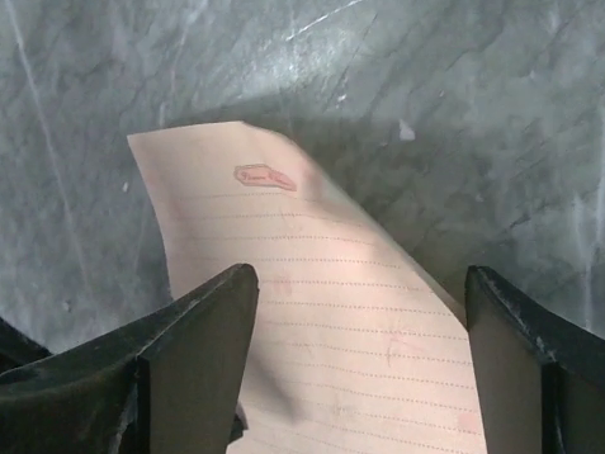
Query: Give me the range from the camera to the spot at pixel <428, 231>. Use mm. Leave out the unit.
Result: 155
Query: The spot at pixel <132, 348> is how far from the camera, in mm? Leave out the unit.
Result: 93
Query: What's nearer the camera in this picture, the spot at pixel <367, 93> or the spot at pixel <72, 48>?
Result: spot at pixel <367, 93>
